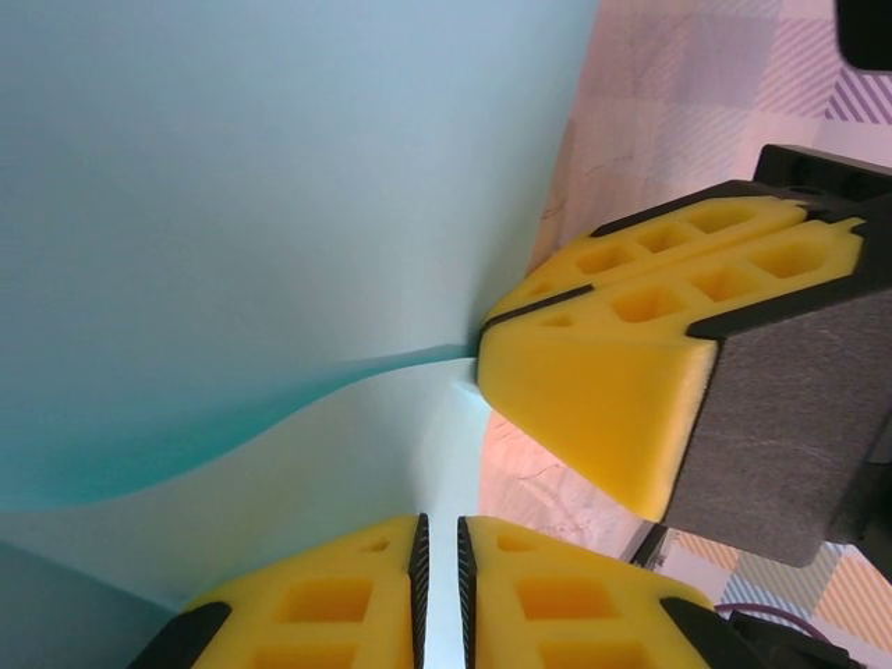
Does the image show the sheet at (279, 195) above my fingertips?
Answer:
Yes.
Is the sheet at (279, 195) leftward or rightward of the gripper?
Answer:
Left.
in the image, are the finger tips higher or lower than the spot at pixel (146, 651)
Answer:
Higher.
